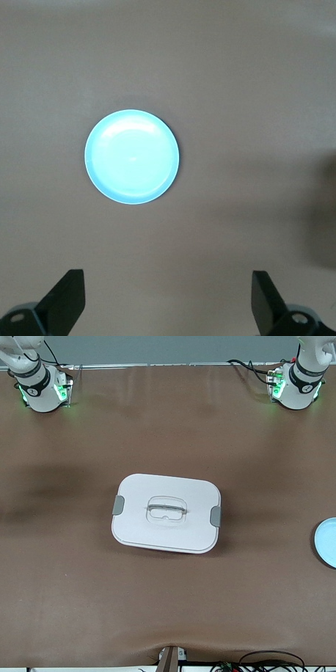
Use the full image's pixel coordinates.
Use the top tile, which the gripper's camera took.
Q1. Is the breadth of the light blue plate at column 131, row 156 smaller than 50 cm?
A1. yes

